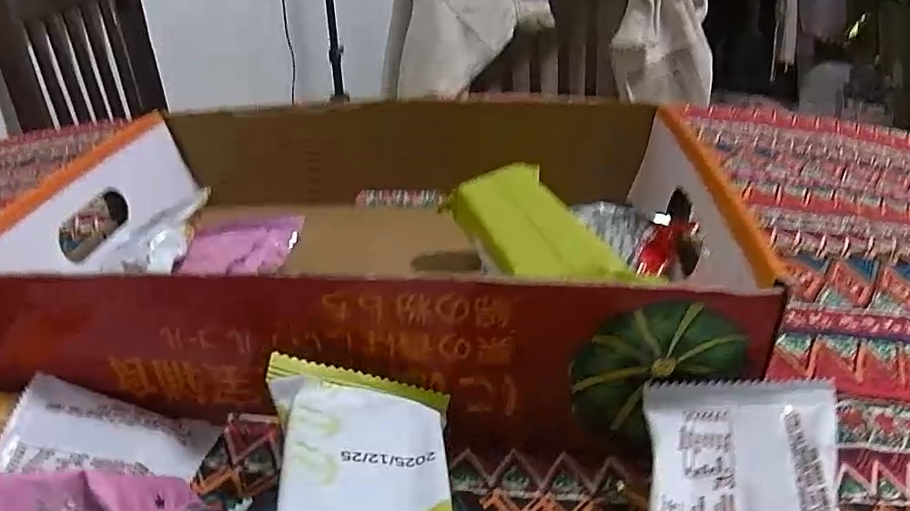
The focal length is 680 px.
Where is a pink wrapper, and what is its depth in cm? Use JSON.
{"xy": [69, 509], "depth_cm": 15.0}
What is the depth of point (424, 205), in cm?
41.6
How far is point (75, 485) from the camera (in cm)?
15.1
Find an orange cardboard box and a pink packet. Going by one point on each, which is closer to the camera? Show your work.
Orange cardboard box: pixel (388, 292), depth ≈ 20.1 cm
Pink packet: pixel (240, 246), depth ≈ 33.3 cm
Comparison: 20.1 < 33.3
Closer to the camera: orange cardboard box
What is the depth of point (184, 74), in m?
1.317
